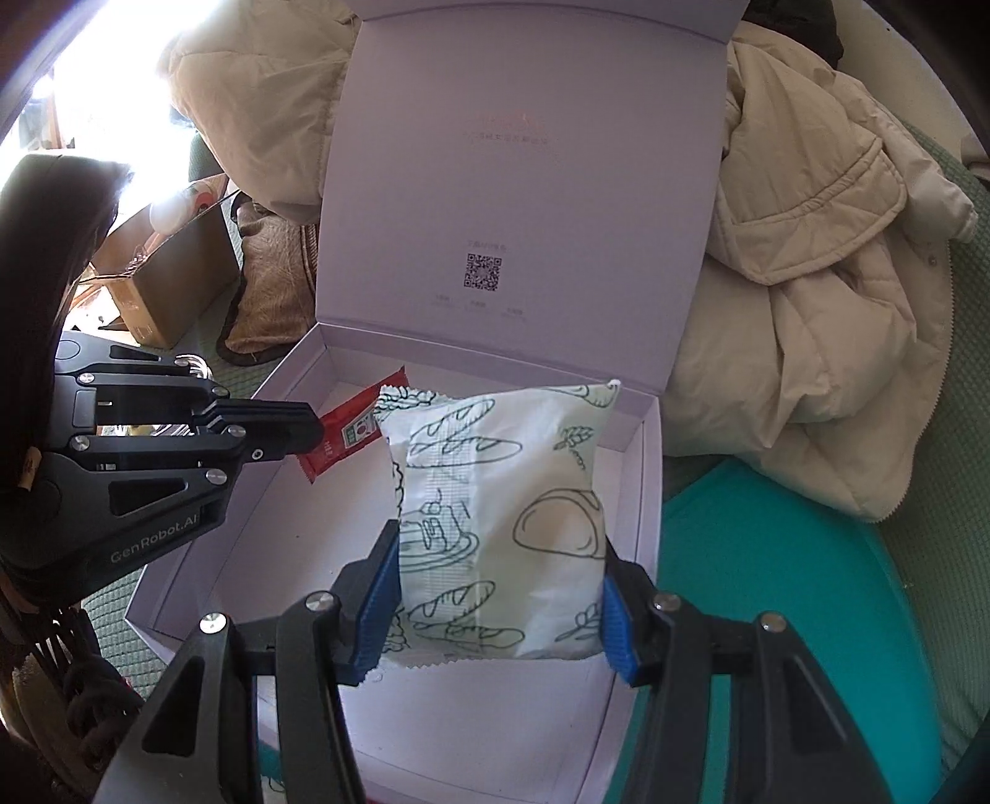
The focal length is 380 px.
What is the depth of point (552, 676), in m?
0.156
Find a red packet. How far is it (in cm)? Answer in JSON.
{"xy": [348, 425], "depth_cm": 17.9}
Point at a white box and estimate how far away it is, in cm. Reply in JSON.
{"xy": [462, 732], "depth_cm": 13.7}
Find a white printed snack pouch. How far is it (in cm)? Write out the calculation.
Location: (500, 509)
Edge pixels: (400, 526), (604, 521)
Size in the image = √((604 − 400)² + (526 − 521)²) = 204 px
Real size ≈ 5.2 cm
Distance from the camera = focal length × real size ÷ size in the image = 380 × 5.2 ÷ 204 = 9.7 cm
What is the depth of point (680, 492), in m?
0.223
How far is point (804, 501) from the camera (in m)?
0.217
